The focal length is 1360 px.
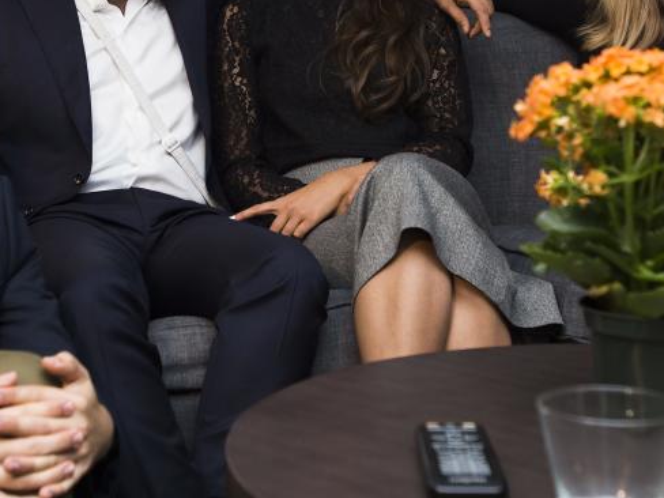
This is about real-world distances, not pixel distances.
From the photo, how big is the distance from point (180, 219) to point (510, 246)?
0.63 metres

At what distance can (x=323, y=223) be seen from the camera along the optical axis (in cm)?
249

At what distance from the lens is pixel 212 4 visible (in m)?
2.80

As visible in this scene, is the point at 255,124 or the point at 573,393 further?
the point at 255,124

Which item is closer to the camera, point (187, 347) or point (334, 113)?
point (187, 347)

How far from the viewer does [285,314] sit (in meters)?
2.20

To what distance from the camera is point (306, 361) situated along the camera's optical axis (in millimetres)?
2226

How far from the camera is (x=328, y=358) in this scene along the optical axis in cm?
233

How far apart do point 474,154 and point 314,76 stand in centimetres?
38

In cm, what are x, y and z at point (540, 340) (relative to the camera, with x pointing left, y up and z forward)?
(-35, -15, 232)

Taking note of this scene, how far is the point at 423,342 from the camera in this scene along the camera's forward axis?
7.15ft

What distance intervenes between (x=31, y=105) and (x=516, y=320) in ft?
3.27

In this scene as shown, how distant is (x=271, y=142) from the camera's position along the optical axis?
9.01 feet

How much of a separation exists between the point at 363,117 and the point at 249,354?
0.73m

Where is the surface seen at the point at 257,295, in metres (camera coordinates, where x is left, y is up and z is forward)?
(0.12, -0.08, 2.20)

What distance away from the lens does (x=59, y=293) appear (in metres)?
2.15

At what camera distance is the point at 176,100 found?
2.66 meters

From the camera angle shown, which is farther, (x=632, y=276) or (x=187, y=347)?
(x=187, y=347)

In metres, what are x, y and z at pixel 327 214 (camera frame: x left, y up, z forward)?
(0.01, 0.06, 2.50)

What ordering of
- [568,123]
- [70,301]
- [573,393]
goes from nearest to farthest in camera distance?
[573,393], [568,123], [70,301]

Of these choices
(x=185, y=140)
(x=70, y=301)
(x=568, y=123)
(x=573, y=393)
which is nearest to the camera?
(x=573, y=393)

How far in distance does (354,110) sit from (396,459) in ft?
5.06

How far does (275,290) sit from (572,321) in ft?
1.73
